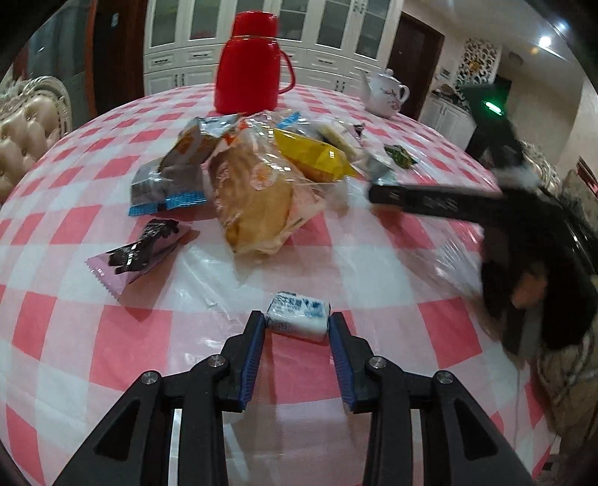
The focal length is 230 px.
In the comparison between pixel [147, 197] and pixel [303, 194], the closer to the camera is pixel [303, 194].
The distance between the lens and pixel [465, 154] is 588 mm.
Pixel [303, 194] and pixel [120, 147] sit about 336 mm from each other.
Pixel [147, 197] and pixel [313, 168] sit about 148 mm from each other.
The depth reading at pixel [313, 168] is 193 mm.
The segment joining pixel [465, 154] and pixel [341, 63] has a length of 1785 mm.
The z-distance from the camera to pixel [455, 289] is 172 mm.
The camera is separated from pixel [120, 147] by 260 mm.
